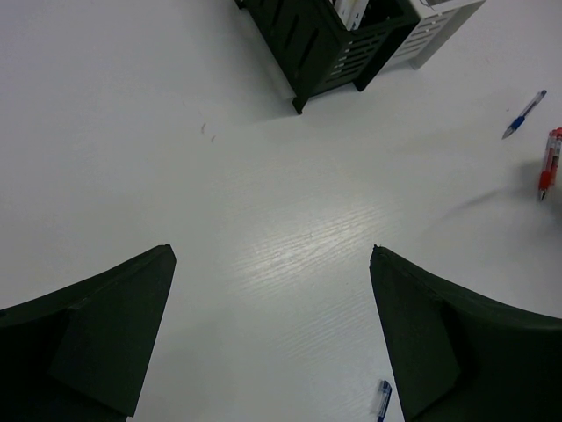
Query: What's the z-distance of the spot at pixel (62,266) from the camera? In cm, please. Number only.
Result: 33.2
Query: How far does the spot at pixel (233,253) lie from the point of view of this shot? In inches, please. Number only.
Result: 14.8
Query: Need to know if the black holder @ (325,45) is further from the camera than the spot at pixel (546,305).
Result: no
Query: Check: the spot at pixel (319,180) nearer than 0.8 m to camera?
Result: yes
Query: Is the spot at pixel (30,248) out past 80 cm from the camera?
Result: no
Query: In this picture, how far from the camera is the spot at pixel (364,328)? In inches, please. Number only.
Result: 15.4
